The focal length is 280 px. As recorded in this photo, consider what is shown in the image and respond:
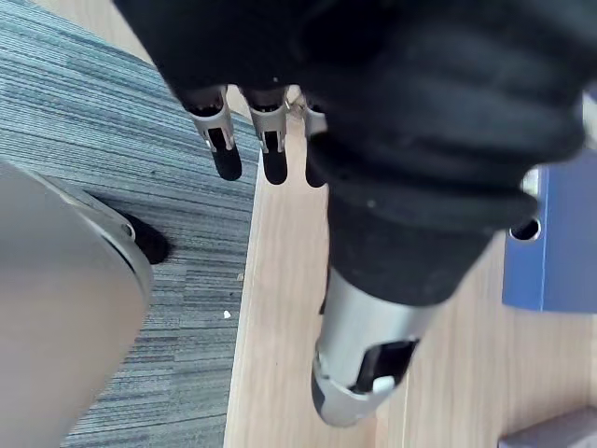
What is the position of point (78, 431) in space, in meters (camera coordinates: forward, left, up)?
(0.476, 0.390, -0.341)

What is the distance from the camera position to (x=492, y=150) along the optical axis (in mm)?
42

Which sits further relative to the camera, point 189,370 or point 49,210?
point 189,370

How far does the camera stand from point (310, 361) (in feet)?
2.01

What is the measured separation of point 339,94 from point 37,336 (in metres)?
0.18

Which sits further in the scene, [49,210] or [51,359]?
[49,210]

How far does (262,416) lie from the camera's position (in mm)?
563

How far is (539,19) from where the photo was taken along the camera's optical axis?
3.5cm

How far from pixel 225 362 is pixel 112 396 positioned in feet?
0.66

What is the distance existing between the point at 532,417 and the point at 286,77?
390 millimetres

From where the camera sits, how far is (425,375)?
0.713 ft

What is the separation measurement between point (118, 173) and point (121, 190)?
0.03 meters

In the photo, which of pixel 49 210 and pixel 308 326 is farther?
pixel 308 326

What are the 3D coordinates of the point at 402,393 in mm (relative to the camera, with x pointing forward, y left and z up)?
(223, -75, -127)

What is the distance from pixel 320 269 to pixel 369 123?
0.60m

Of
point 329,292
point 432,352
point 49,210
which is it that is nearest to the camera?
point 329,292

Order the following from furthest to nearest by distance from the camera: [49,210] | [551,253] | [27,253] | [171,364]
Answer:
1. [171,364]
2. [551,253]
3. [49,210]
4. [27,253]

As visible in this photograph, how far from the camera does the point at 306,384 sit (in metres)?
0.61

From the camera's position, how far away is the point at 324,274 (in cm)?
63.8

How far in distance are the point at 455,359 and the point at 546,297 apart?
10.9cm

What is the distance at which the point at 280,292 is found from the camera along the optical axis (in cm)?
59.1

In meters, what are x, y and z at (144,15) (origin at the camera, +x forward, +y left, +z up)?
(0.048, 0.028, 0.037)

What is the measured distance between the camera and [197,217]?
584mm
